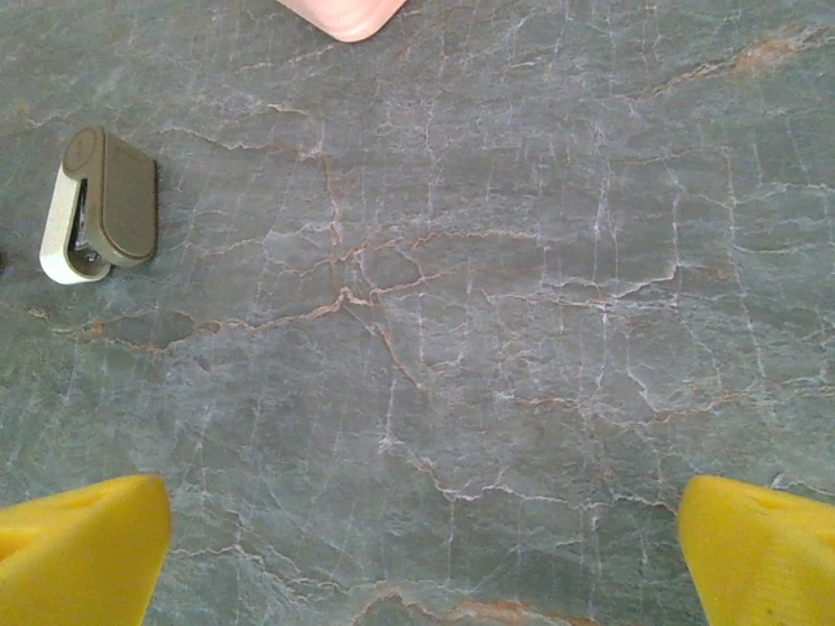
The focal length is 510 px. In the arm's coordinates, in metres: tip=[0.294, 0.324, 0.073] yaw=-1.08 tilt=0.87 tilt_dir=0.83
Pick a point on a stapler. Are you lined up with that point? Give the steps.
Stapler: pixel (98, 206)
Where the gripper would land if it went straight down: (499, 498)
Error right in the picture ≈ -0.150 m
Error up in the picture ≈ 0.110 m
Picture right, in the arm's axes = (cos(yaw), sin(yaw)) = (cos(-1.08), sin(-1.08)) = (0.471, -0.882)
Picture up, in the arm's axes = (-sin(yaw), cos(yaw)) = (0.882, 0.471)
Move = error right × picture right + error up × picture up = -0.150 × (0.471, -0.882) + 0.110 × (0.882, 0.471) = (0.026, 0.184) m
Goal = tip + move = (0.294, 0.324) + (0.026, 0.184) = (0.320, 0.508) m
Length of the move = √(0.026² + 0.184²) = 0.186 m
Lined up (within 0.02 m)? 0.186 ≥ 0.02, so no
